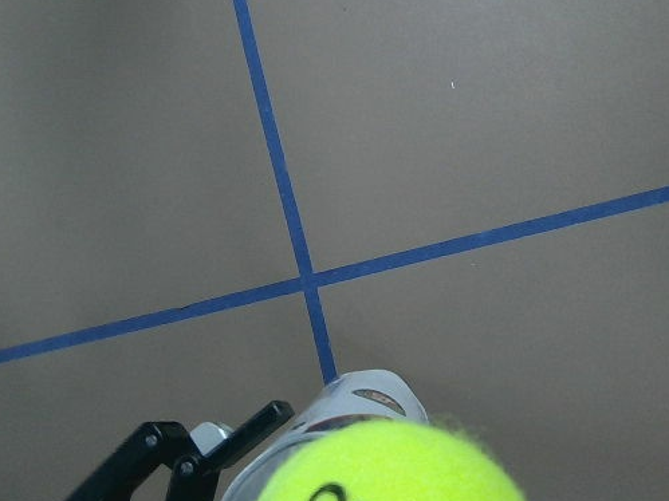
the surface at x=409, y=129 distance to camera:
43.1 cm.
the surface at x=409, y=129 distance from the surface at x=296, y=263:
12.3 cm.
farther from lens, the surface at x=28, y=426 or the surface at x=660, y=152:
The surface at x=28, y=426.
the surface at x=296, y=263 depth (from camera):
43.9 cm.
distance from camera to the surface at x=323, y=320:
43.4 cm.
